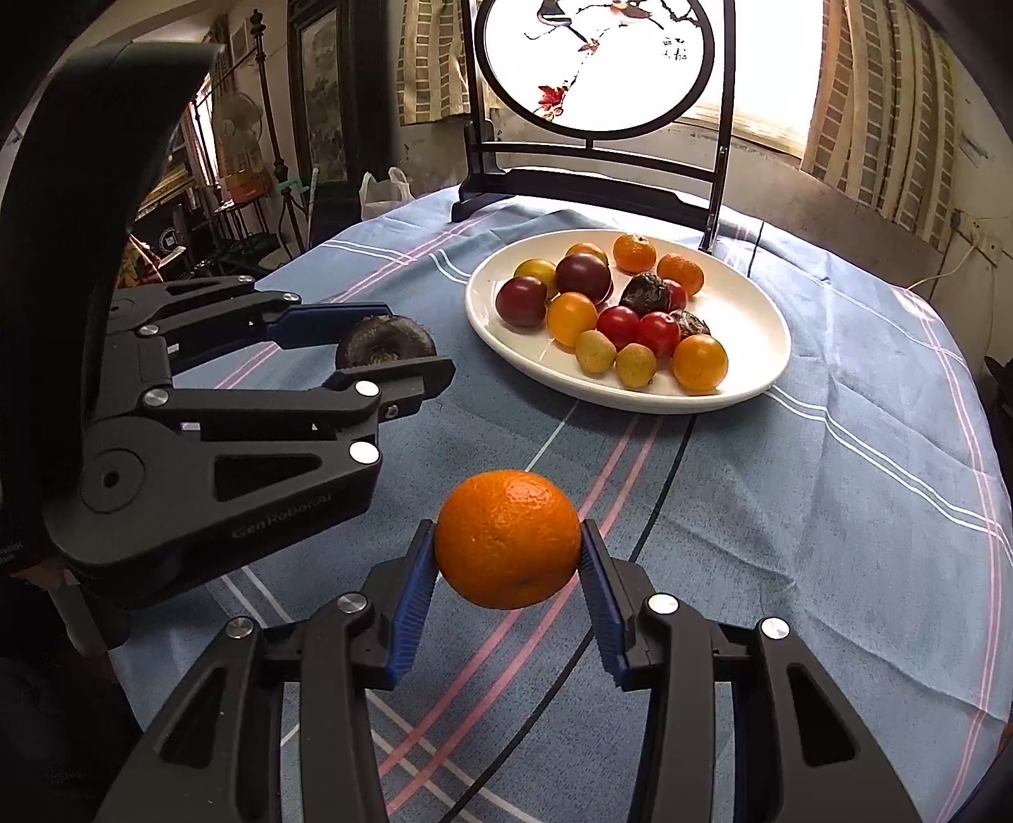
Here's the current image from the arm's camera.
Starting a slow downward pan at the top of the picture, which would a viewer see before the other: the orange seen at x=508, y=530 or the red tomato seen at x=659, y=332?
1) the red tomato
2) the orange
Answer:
1
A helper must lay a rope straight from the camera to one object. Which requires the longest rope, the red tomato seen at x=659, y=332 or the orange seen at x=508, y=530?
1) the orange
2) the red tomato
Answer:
2
